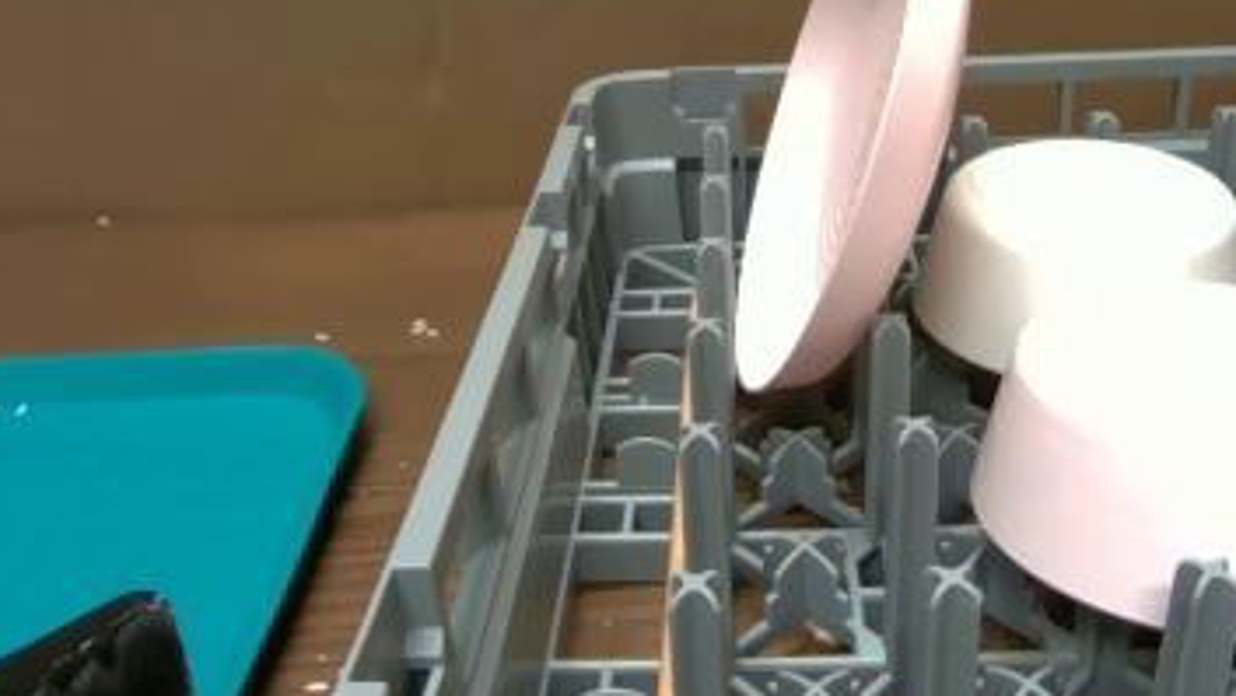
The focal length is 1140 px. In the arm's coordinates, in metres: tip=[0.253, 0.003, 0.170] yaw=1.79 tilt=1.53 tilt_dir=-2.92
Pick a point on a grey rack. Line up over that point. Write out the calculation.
Grey rack: at (491, 564)
Going straight down, the gripper lands: below the image
Offset right in the image ≈ -0.060 m
Offset up in the image ≈ 0.135 m
Image right, in the arm's axes = (cos(yaw), sin(yaw)) = (cos(1.79), sin(1.79)) = (-0.217, 0.976)
Image up, in the arm's axes = (-sin(yaw), cos(yaw)) = (-0.976, -0.217)
Move = offset right × image right + offset up × image up = -0.060 × (-0.217, 0.976) + 0.135 × (-0.976, -0.217) = (-0.119, -0.088) m
Goal = tip + move = (0.253, 0.003) + (-0.119, -0.088) = (0.134, -0.085) m
Length of the move = √((-0.119)² + (-0.088)²) = 0.148 m
Already lined up (within 0.02 m)? 0.148 ≥ 0.02, so no
